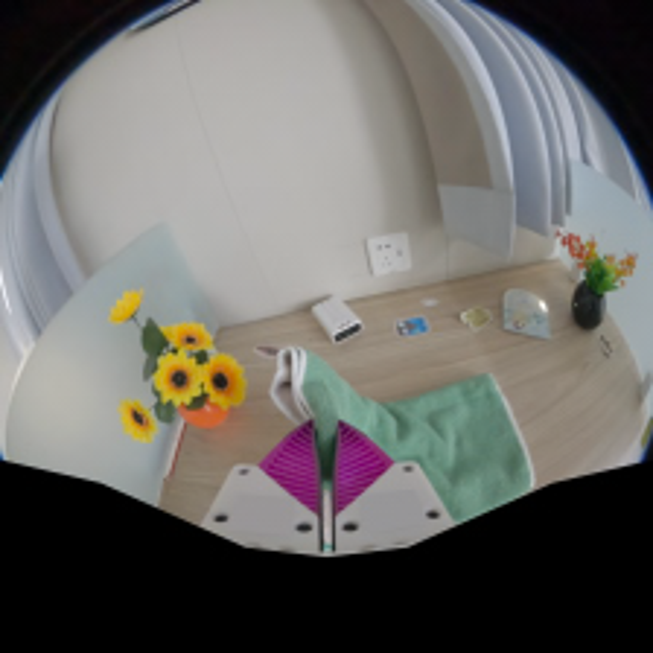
- What is the true 3D distance from the spot at x=185, y=243 to the spot at x=502, y=246? Reply in plain English.
- ~0.596m
- From this vantage point, how far off is the spot at x=164, y=345? Reply in plain English.
- Depth: 0.293m.
- How far back from the lens is the spot at x=272, y=275? Reply in plain English.
- 0.537m, roughly.
- From the camera's viewpoint, is the spot at x=502, y=246 closer in than the spot at x=272, y=205? Answer yes or no.
- Yes
- How far off is the spot at x=467, y=179 from whoever took this picture? Reply in plain English.
- Depth: 0.299m.
- Work out how far the spot at x=185, y=243 is from the camera's viewpoint. Reply in plain English.
- It's roughly 0.470m from the lens.
- From this vantage point, how far off is the spot at x=123, y=362? Reply in plain English.
- It's roughly 0.320m from the lens.
- How far would I have to move to get from the spot at x=272, y=275 to the spot at x=123, y=362 in a straight line? Reply in plain English.
- They're about 0.354m apart.
